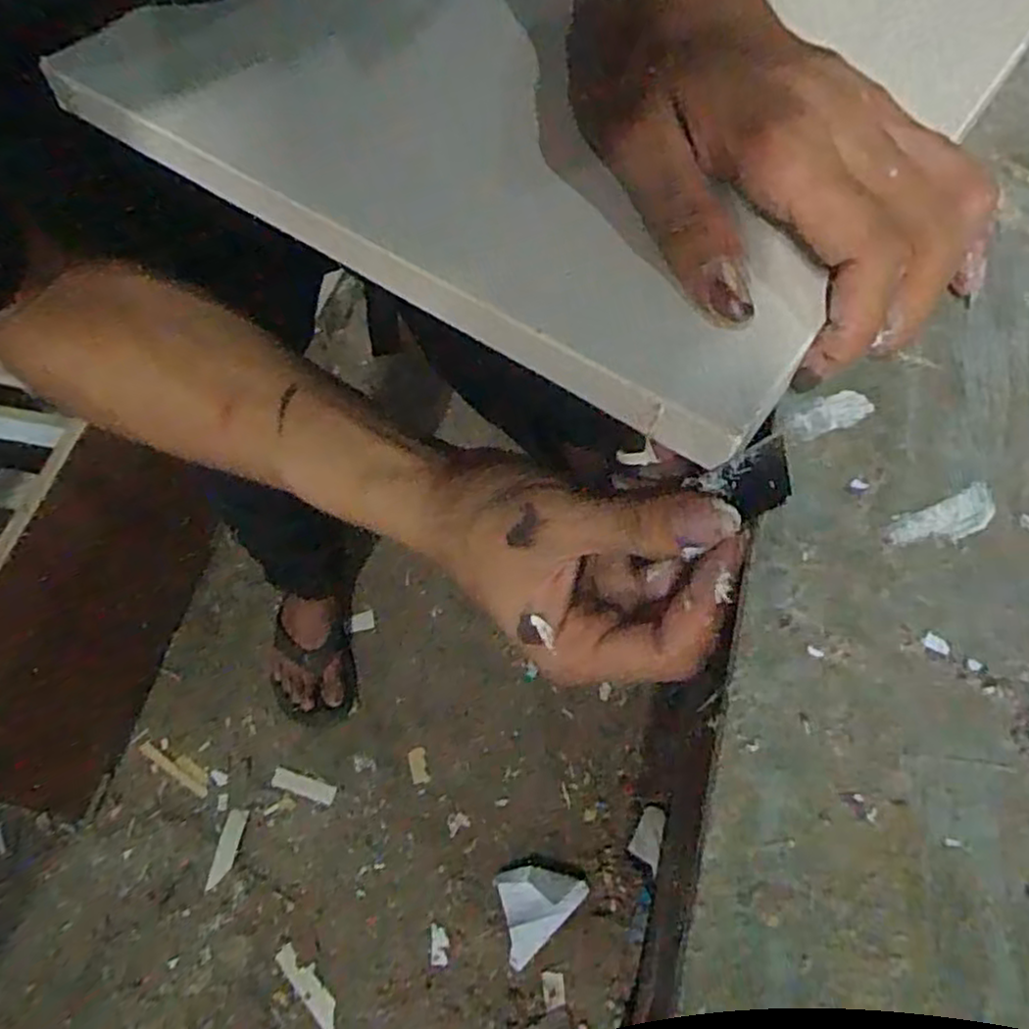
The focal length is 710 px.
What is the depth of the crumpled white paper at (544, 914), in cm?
85.7
